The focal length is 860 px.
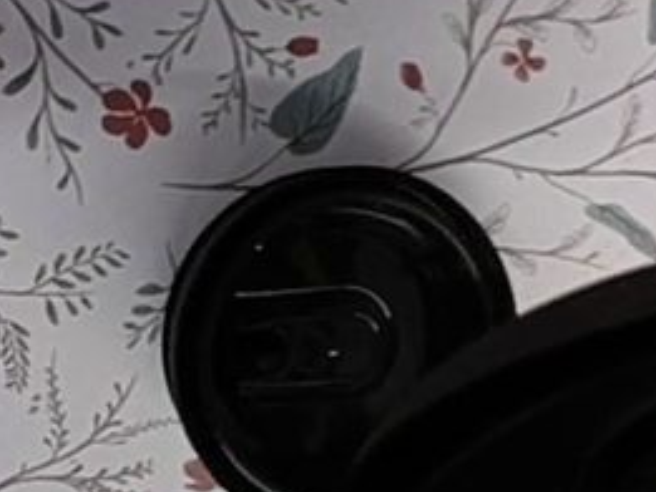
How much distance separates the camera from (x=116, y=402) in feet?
0.782

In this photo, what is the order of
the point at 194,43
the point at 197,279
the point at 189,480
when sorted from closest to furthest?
the point at 197,279, the point at 194,43, the point at 189,480

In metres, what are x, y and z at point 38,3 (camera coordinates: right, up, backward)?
(-0.080, 0.064, -0.218)

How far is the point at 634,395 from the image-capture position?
84 mm

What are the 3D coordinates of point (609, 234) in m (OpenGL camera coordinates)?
(0.083, 0.002, -0.245)

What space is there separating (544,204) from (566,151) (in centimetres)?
1.7

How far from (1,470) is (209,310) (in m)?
0.100

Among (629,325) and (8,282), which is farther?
(8,282)

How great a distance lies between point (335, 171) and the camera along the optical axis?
0.649 feet

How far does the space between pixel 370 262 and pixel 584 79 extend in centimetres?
9.0

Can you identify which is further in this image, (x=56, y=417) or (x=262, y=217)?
(x=56, y=417)

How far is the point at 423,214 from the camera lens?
0.201 m

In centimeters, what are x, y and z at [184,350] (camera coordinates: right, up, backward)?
(-3.2, -2.4, -19.2)

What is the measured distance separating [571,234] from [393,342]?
0.238ft

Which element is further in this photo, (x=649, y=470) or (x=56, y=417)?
(x=56, y=417)

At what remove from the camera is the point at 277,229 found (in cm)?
19.4

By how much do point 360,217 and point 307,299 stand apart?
0.075 feet

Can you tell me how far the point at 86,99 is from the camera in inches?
8.81

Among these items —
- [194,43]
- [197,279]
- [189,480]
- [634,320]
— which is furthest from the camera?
[189,480]

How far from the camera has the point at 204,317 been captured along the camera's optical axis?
192 mm

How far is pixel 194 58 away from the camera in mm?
225

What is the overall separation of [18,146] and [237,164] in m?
0.061

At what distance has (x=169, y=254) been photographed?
0.233m
